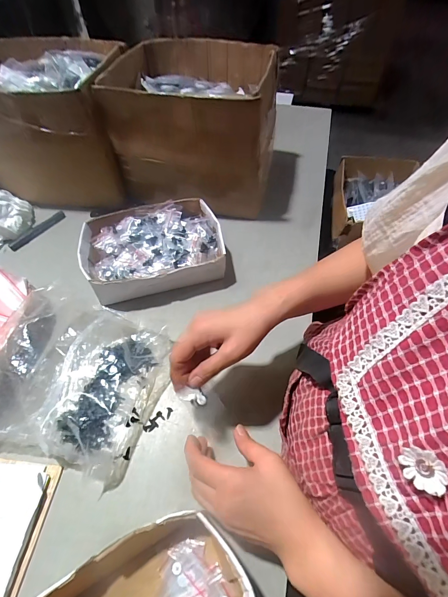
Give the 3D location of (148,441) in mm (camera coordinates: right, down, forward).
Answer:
(-104, 197, 411)

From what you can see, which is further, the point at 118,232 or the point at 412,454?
the point at 118,232

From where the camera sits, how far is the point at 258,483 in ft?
0.947

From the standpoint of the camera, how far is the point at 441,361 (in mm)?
190

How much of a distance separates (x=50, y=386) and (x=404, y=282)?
0.400 metres

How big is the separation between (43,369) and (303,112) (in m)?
1.076

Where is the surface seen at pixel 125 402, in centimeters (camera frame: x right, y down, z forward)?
(-14.5, 15.3, 44.1)

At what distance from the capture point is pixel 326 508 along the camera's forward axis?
0.945ft

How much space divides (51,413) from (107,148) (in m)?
0.525

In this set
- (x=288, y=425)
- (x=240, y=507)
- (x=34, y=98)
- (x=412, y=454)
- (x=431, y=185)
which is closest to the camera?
(x=412, y=454)

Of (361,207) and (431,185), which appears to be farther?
(361,207)

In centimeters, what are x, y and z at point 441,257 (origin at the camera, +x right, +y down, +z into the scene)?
(14.5, -2.7, 20.0)

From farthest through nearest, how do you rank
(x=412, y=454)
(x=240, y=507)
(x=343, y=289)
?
(x=343, y=289) → (x=240, y=507) → (x=412, y=454)

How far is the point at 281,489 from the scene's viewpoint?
289 mm

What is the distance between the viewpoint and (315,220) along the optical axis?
68.3 centimetres

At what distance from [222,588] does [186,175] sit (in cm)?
65.9

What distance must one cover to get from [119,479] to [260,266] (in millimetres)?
425

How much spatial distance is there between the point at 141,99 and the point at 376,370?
1.842 ft

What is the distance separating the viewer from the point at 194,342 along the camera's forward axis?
327 mm

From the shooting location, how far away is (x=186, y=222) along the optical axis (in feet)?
1.926

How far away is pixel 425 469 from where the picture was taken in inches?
7.15

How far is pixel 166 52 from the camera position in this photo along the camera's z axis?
30.28 inches

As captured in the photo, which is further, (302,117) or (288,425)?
(302,117)
